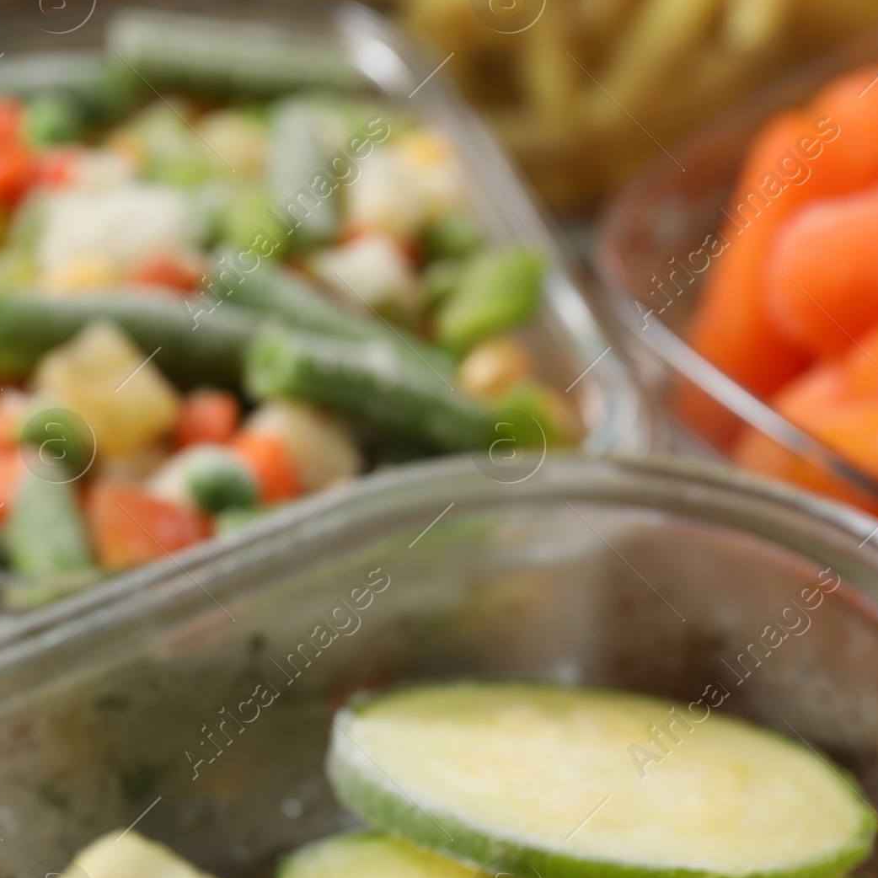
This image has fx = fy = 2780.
The object referred to as the diced potato cube near (109, 388) is roughly 1.7 centimetres long.
In reality, the diced potato cube near (109, 388) is 1.1 centimetres wide.
Along its longest axis, the diced carrot near (139, 526) measures 1.5 centimetres.
The depth of the diced carrot near (139, 526) is 32.1 centimetres.
